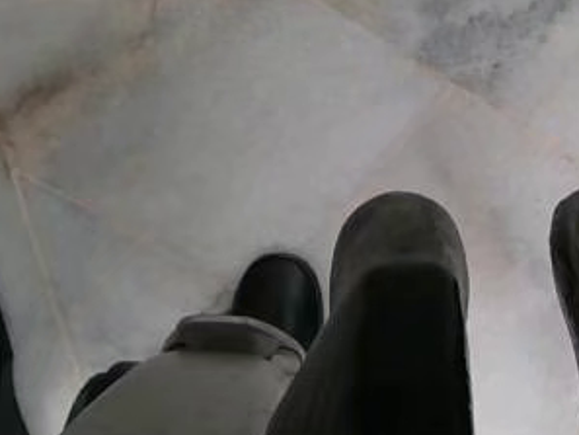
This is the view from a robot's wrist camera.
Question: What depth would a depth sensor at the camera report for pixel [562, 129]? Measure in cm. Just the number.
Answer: 60.9

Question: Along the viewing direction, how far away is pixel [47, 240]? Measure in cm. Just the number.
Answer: 66.4

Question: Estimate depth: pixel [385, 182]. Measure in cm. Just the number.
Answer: 62.8

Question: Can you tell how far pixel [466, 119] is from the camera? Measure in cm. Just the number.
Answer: 61.7

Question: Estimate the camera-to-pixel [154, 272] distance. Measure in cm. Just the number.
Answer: 65.6

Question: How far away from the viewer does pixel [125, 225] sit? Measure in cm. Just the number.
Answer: 65.6

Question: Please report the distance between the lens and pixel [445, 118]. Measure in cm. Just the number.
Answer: 61.8

